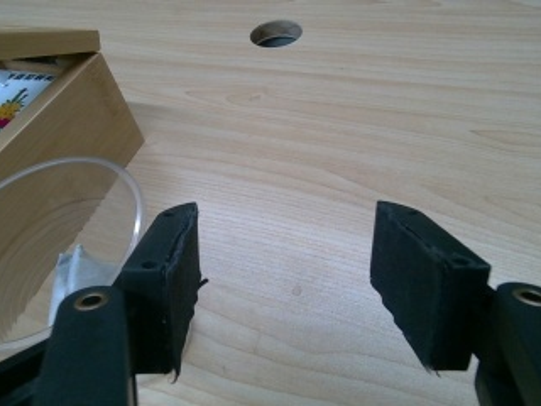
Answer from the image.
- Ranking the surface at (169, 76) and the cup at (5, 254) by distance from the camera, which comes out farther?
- the surface at (169, 76)
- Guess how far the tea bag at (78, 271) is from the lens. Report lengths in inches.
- 5.8 inches
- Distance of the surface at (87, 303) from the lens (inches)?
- 2.5 inches
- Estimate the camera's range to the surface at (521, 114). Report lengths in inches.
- 10.0 inches
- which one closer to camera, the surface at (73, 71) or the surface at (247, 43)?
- the surface at (73, 71)
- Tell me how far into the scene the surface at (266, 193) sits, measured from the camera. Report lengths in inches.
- 9.2 inches
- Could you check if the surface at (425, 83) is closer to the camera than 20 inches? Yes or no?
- yes
